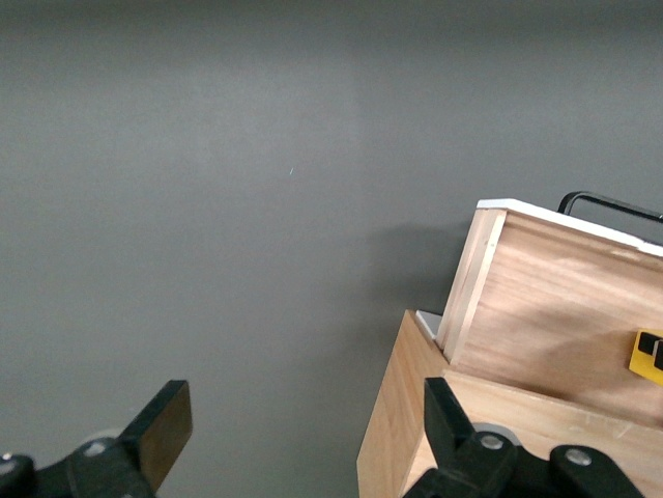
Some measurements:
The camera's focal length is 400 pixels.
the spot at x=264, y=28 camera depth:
524 millimetres
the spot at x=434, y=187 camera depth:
557 millimetres
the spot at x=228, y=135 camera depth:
546 millimetres
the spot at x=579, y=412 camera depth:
381 millimetres
